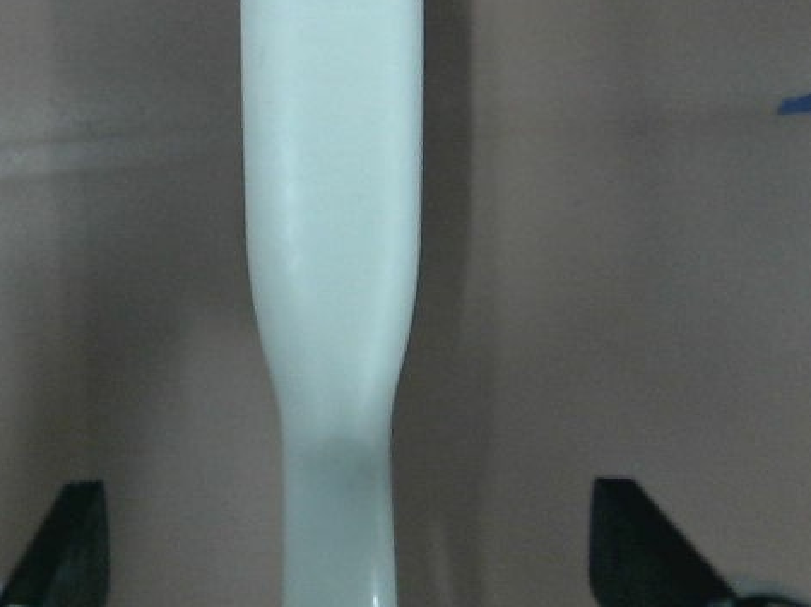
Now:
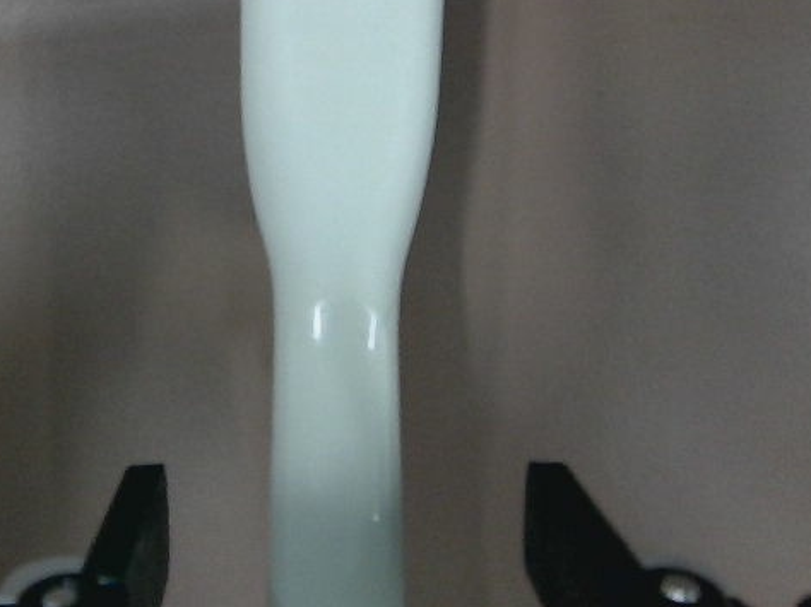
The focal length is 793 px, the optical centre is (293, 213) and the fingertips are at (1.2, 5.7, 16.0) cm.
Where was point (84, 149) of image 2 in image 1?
[111, 264]
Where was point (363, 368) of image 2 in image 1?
[360, 491]
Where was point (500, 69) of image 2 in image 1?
[484, 180]
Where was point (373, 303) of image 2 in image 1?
[368, 432]
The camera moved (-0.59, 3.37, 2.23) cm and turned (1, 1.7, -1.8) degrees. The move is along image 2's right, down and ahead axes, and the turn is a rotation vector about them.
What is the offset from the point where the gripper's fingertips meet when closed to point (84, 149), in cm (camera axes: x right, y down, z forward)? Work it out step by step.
Match in image 1: (111, 264)
Lens distortion: small
Without the rotation = (111, 264) rotated by (-1, -1.7, 1.8) degrees = (84, 272)
Shift in y = 272 - 149 = 123 px
Pixels from centre = 272 - 213 = 59 px
Depth = (focal length * move down - pixels from centre * move ahead) / shift = (793 * 3.37 - 59 * 2.23) / 123 = (2672.41 - 131.57) / 123 = 2540.84 / 123 = 20.7 cm
Right of the camera = (x - centre x) * depth / focal length = (84 - 293) * 20.7 / 793 = -5.5 cm
Down from the camera = (y - centre y) * depth / focal length = (149 - 213) * 20.7 / 793 = -1.7 cm
From the fingertips = (right, down, depth) - fingertips = (-5.5, -1.7, 20.7) - (1.2, 5.7, 16.0) = (-6.7, -7.4, 4.7) cm
Would closing now pinch that exact spot? no
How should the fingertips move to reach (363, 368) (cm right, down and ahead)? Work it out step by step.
Match in image 1: (360, 491)
Lens distortion: small
Without the rotation = (360, 491) rotated by (-1, -1.7, 1.8) degrees = (328, 508)
Shift in y = 508 - 368 = 140 px
Pixels from centre = 508 - 213 = 295 px
Depth = (focal length * move down - pixels from centre * move ahead) / shift = (793 * 3.37 - 295 * 2.23) / 140 = (2672.41 - 657.85) / 140 = 2014.56 / 140 = 14.4 cm
Right of the camera = (x - centre x) * depth / focal length = (363 - 293) * 14.4 / 793 = 1.3 cm
Down from the camera = (y - centre y) * depth / focal length = (368 - 213) * 14.4 / 793 = 2.8 cm
From the fingertips = (right, down, depth) - fingertips = (1.3, 2.8, 14.4) - (1.2, 5.7, 16.0) = (0.1, -2.9, -1.6) cm
Would closing now pinch that exact spot? no
